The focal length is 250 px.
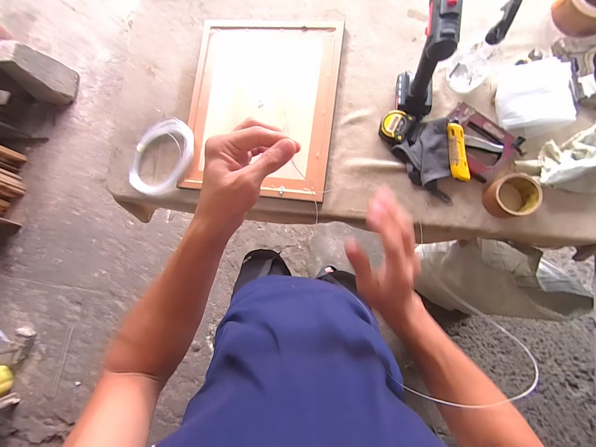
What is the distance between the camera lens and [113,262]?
5.074ft

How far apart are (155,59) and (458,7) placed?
0.733 meters

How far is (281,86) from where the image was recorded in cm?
66.0

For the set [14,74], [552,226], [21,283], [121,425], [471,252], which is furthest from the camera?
[21,283]

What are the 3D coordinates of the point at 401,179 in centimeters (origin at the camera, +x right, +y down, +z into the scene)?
(24.2, -10.4, 59.6)

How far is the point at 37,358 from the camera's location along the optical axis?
154.2 cm

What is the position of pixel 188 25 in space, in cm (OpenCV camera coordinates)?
(-31.0, -56.2, 72.2)

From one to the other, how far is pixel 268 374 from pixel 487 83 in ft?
2.516

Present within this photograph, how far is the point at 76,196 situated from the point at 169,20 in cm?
141.7

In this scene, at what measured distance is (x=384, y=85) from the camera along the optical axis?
2.090 ft

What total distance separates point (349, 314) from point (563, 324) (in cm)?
141.0

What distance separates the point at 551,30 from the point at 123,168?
1120 millimetres

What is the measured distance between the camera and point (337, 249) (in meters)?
1.360

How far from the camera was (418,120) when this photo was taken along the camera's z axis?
0.605 m

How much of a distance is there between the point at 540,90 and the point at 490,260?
1.827ft

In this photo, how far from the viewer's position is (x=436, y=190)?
586mm

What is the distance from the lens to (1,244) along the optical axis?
66.42 inches

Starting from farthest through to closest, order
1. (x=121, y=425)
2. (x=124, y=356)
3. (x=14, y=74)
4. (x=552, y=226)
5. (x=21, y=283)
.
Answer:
(x=21, y=283) → (x=14, y=74) → (x=552, y=226) → (x=124, y=356) → (x=121, y=425)

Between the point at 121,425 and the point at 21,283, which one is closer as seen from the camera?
the point at 121,425

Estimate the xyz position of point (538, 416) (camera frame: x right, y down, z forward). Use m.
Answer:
(1.119, 0.895, 1.183)

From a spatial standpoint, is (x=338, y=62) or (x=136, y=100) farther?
(x=136, y=100)

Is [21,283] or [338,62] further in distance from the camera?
[21,283]

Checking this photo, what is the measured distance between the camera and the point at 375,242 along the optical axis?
133.0 centimetres
